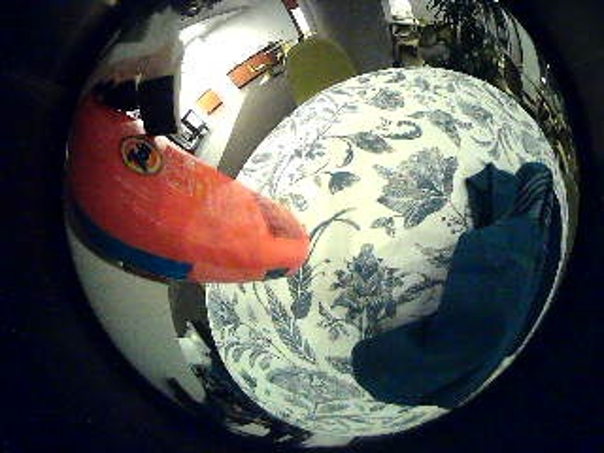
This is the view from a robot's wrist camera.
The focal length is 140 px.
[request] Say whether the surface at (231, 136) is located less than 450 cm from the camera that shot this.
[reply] yes
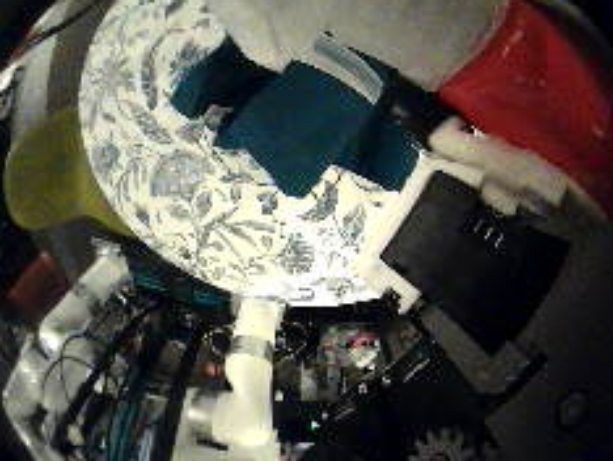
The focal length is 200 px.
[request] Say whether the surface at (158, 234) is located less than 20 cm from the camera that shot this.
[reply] no
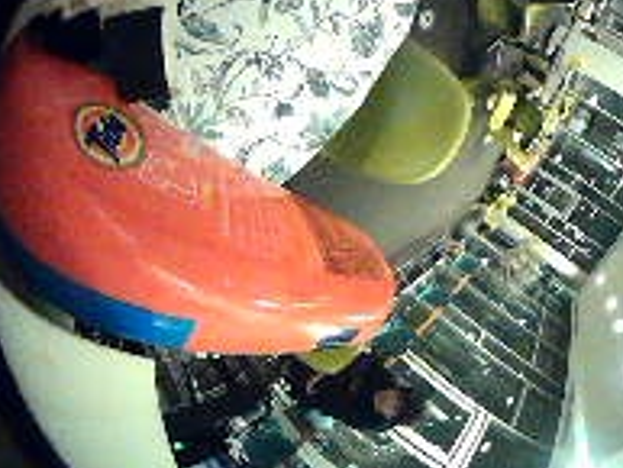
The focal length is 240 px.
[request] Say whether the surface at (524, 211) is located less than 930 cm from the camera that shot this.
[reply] yes
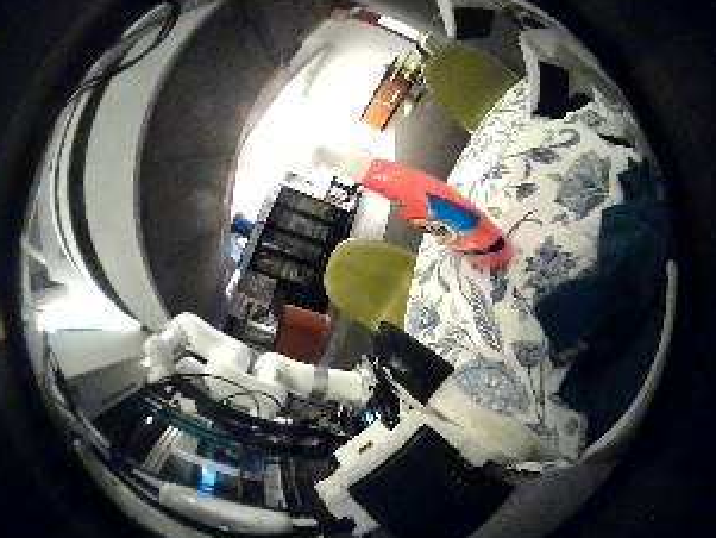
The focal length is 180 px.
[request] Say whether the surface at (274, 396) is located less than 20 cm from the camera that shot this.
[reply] no
